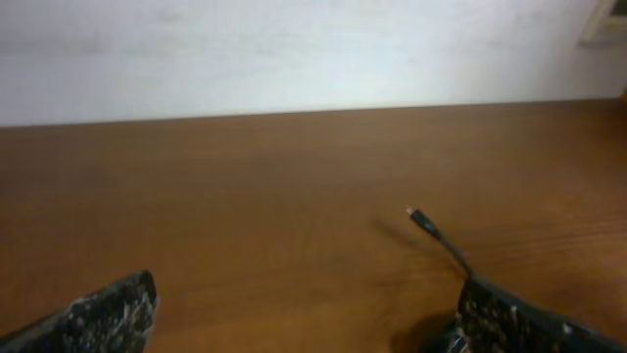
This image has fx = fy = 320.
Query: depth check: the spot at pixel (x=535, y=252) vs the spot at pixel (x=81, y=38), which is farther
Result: the spot at pixel (x=81, y=38)
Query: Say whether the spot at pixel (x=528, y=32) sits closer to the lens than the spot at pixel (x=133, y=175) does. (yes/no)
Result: no
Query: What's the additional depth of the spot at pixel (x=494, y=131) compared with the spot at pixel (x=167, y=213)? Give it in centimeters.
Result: about 24.8 centimetres
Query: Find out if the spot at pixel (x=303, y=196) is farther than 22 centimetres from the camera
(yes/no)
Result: yes
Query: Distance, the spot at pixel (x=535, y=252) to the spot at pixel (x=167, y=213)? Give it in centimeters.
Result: about 42.4 centimetres
